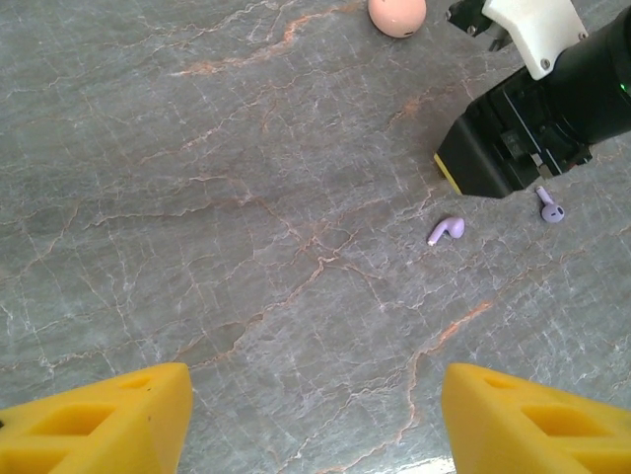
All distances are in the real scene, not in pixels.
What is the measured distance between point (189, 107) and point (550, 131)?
0.749 ft

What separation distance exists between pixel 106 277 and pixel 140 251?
0.025 m

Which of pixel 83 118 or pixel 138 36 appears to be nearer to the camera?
pixel 83 118

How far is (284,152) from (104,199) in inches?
4.85

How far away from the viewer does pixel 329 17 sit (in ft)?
1.042

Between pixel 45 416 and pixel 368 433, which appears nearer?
pixel 45 416

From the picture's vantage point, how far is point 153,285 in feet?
0.782

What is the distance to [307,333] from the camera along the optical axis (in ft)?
0.838

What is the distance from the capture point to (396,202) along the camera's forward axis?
0.294m

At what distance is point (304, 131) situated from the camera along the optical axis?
28.8 centimetres

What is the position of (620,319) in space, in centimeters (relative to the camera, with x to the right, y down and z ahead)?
(26.0, 6.8, 32.3)

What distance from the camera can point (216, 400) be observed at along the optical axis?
23.3 cm

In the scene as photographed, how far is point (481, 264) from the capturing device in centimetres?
30.1

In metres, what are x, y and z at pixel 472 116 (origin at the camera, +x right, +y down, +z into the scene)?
(0.100, -0.075, 0.239)

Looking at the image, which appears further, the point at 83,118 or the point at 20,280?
the point at 83,118

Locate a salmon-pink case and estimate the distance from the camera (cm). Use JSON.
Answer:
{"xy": [397, 16], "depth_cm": 31.2}

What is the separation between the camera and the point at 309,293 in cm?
26.2

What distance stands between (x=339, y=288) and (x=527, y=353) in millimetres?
157
